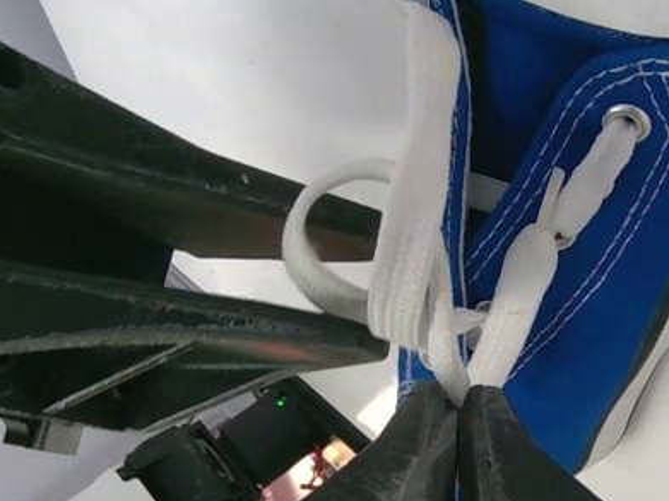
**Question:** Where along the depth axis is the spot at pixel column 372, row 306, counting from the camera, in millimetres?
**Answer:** ~138 mm

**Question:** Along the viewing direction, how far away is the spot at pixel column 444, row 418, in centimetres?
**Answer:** ~11.6 cm

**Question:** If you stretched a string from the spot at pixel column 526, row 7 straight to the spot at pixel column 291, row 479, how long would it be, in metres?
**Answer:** ~0.519 m

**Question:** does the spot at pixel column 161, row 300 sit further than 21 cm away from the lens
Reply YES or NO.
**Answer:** NO

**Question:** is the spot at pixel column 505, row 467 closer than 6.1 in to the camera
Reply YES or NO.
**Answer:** YES

